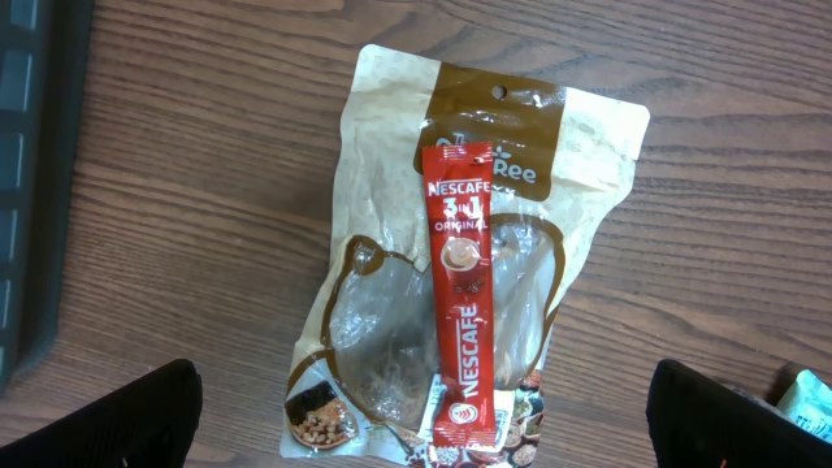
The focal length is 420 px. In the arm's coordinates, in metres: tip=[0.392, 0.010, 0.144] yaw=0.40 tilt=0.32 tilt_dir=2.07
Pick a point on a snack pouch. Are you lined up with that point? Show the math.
Snack pouch: pixel (562, 131)
Going straight down, the gripper lands at: (424, 270)
Offset right in the image ≈ 0.070 m
Offset up in the image ≈ 0.070 m
Image right, in the arm's axes = (cos(yaw), sin(yaw)) = (cos(0.40), sin(0.40)) = (0.921, 0.389)
Image up, in the arm's axes = (-sin(yaw), cos(yaw)) = (-0.389, 0.921)
Move = offset right · image right + offset up · image up = 0.070 · (0.921, 0.389) + 0.070 · (-0.389, 0.921) = (0.037, 0.092) m
New position = tip + move = (0.392, 0.010) + (0.037, 0.092) = (0.429, 0.102) m
Length of the move = √(0.037² + 0.092²) = 0.099 m
Lined up (within 0.02 m)? 0.099 ≥ 0.02, so no
